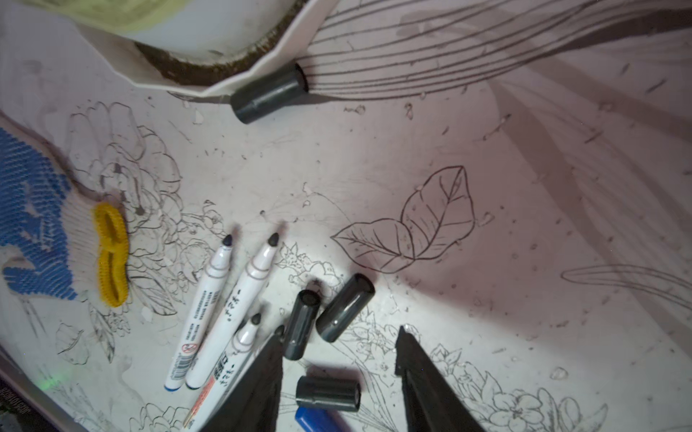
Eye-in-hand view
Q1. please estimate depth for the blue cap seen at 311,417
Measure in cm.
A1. 13.8

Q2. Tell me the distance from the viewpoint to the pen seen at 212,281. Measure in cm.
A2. 13.7

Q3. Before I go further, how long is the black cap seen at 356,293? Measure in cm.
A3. 3.7

